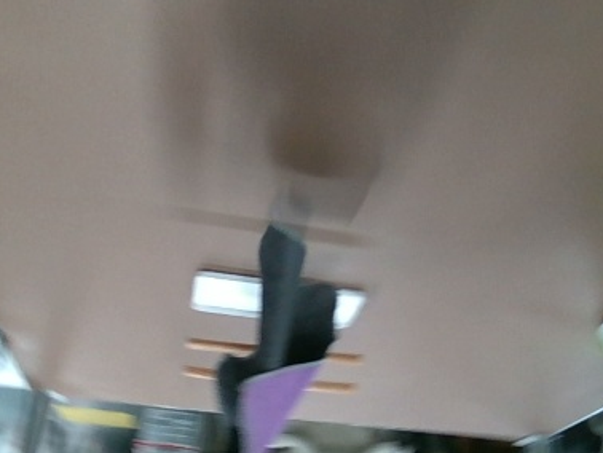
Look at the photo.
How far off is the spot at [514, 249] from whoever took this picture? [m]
0.775 m

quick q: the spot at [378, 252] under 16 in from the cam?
No

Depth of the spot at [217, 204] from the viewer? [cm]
71.8 cm

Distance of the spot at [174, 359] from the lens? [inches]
43.3 in

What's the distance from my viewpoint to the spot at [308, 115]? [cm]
60.3 cm

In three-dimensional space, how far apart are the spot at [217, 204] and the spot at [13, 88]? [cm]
24.2 cm

